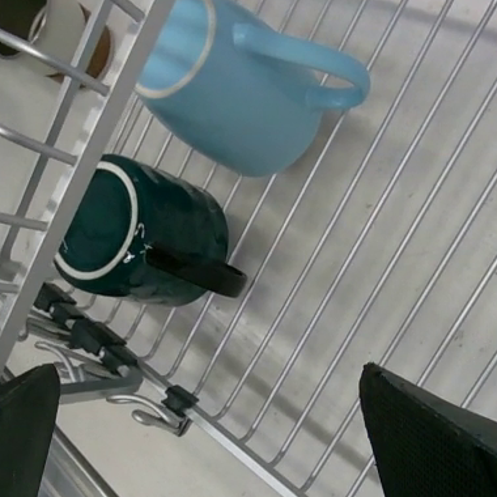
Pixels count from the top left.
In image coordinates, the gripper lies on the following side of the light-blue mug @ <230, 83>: left.
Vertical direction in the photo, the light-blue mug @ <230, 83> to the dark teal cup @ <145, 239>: down.
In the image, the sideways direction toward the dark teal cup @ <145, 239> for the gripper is left.
